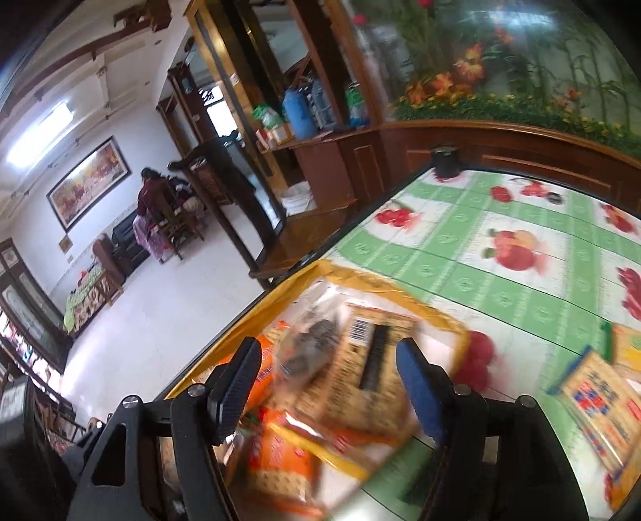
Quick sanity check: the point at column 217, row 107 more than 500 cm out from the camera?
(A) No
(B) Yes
(A)
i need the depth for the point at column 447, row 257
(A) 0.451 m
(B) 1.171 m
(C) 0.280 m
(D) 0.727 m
(C)
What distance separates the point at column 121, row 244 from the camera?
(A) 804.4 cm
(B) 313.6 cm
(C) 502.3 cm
(B)
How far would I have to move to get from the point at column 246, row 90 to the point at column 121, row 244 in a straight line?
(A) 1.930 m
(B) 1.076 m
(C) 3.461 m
(C)
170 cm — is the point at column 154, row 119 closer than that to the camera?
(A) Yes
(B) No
(B)
